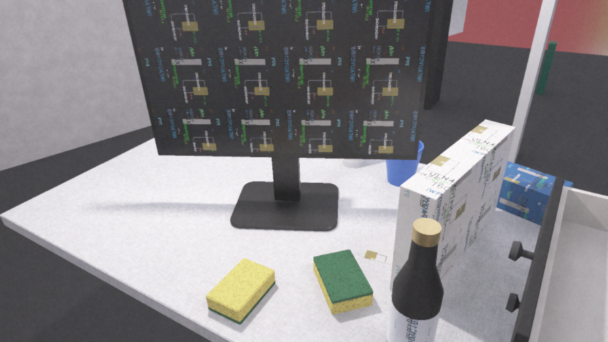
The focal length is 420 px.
(1) Not the pixel distance, the real one: how far is the sponge located at 342,281 from the bottle located at 417,288 in cm?
Solution: About 20.2 centimeters
(2) Say whether the bottle located at 417,288 is located less than 20 centimeters from the camera that shot this.
Solution: No
(3) Is the sponge located at 342,281 more remote from the camera than the monitor located at 284,89?
Solution: No
(4) What's the spatial distance between the monitor located at 284,89 and the spot at pixel 302,174 in cm?
Solution: About 29.7 centimeters
(5) Is the distance from the camera to the box located at 454,195 smaller than the distance from the camera to the spot at pixel 359,259?
Solution: Yes
(6) Compared with the spot at pixel 533,313, is the spot at pixel 186,150 farther from the camera?
Solution: Yes
(7) How much distance separates the camera from the spot at pixel 283,208 in cm?
Solution: About 87.5 centimeters
